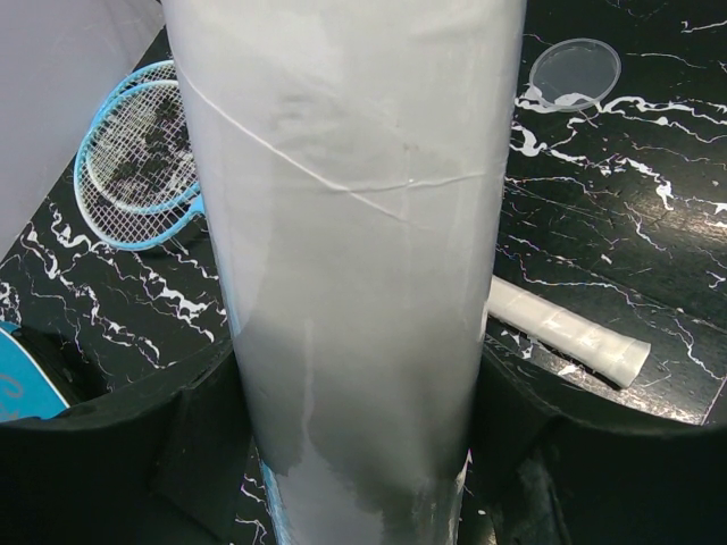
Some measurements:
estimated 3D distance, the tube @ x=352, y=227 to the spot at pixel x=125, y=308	0.46m
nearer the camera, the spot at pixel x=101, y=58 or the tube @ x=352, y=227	the tube @ x=352, y=227
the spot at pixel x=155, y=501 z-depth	0.07m
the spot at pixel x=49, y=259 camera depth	0.53m
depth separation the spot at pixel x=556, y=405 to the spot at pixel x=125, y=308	0.38m
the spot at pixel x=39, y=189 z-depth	0.56m
